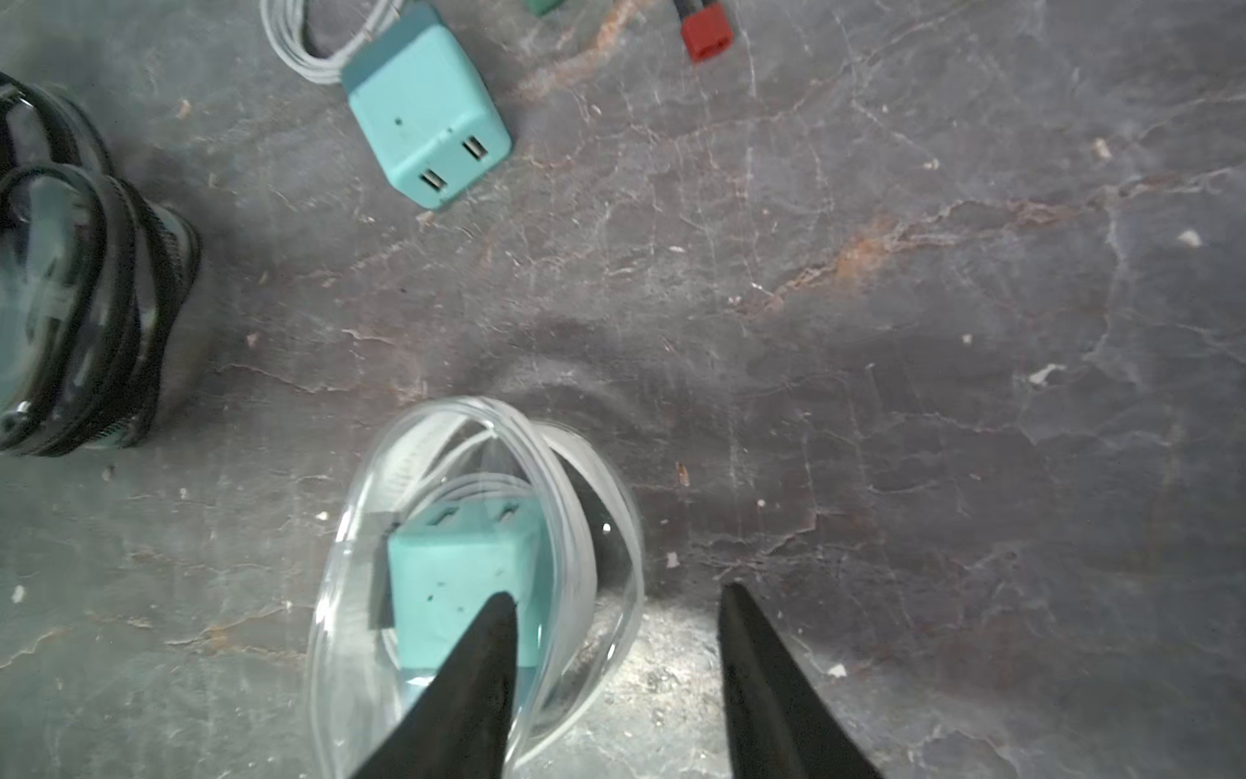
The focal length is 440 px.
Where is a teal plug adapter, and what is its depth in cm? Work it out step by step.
Location: (417, 95)
Opposite edges: (369, 142), (476, 70)
Apparent size = √((476 - 369)² + (142 - 70)²) = 129 px
Physical size ≈ 4.1 cm
Depth = focal length · physical size / apparent size = 440 · 4.1 / 129 = 14.0 cm
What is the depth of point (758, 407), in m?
0.13
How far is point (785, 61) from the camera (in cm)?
14.0
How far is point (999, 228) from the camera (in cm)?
12.3
